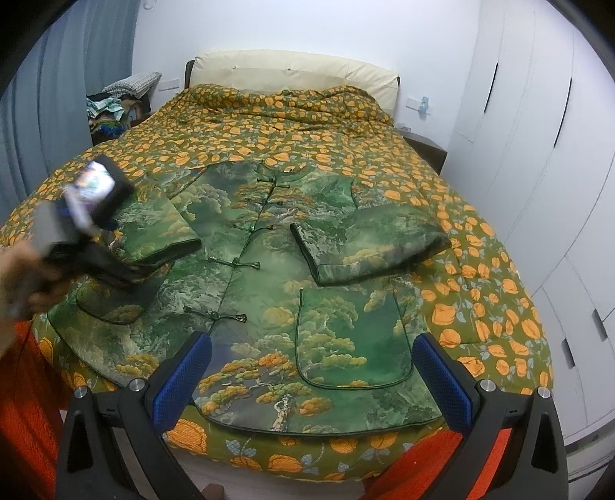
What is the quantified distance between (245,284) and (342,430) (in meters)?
0.24

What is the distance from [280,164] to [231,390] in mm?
699

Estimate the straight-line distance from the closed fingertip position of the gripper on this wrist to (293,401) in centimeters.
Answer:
14.3

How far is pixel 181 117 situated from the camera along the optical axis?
4.095ft

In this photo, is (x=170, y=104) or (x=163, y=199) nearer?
(x=163, y=199)

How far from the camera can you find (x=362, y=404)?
0.749 feet

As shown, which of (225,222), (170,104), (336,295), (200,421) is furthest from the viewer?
(170,104)

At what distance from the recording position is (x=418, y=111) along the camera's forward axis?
174.3 centimetres

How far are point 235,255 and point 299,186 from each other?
29.2 centimetres

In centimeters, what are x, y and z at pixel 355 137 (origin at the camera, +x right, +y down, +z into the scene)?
(25.5, -73.4, 121.3)

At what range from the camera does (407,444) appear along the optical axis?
0.22m

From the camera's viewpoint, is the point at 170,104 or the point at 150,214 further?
the point at 170,104

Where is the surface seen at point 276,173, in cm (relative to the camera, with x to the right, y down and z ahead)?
(-9.9, -26.1, 63.8)

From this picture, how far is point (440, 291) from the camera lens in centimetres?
42.7

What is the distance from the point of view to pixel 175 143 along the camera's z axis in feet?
2.76

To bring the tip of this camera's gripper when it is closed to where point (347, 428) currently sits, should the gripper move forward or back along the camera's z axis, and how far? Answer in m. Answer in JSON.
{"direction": "forward", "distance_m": 0.073}

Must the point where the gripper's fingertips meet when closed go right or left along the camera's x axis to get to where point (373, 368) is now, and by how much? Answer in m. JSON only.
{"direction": "right", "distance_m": 0.077}

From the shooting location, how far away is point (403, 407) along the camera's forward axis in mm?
223

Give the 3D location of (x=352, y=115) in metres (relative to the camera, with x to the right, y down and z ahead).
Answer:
(0.295, -1.073, 1.442)

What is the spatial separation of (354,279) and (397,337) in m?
0.12

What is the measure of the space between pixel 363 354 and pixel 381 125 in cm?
171.6

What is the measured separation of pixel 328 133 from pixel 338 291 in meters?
1.09

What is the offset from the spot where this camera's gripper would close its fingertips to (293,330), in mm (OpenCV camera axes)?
(-24, 49, 170)

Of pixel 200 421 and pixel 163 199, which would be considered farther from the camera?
pixel 163 199

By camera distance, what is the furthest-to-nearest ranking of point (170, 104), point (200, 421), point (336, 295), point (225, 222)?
point (170, 104)
point (225, 222)
point (336, 295)
point (200, 421)

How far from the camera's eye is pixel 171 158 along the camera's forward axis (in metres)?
0.70

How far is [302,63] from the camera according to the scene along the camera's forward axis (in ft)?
4.54
